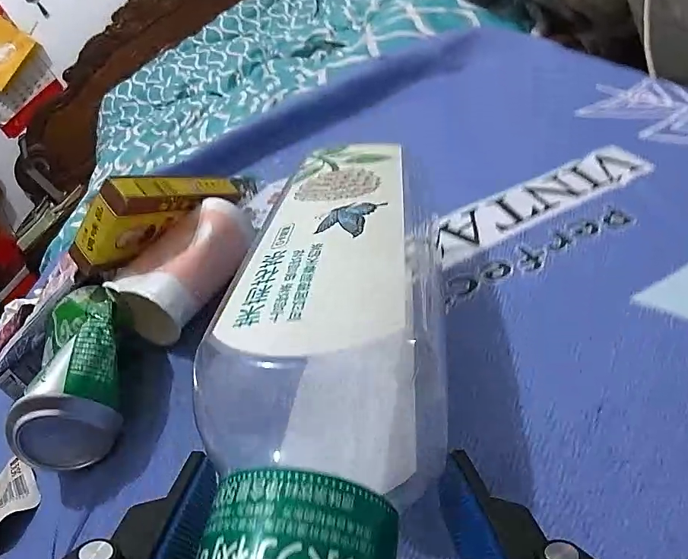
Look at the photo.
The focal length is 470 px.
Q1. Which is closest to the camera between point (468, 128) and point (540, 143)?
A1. Point (540, 143)

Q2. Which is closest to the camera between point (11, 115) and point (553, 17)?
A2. Point (553, 17)

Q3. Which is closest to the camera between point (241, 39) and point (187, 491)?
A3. Point (187, 491)

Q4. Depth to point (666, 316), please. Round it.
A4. Approximately 13 centimeters

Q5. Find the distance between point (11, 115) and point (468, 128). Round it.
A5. Approximately 240 centimeters

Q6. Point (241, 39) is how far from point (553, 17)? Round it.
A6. Approximately 149 centimeters

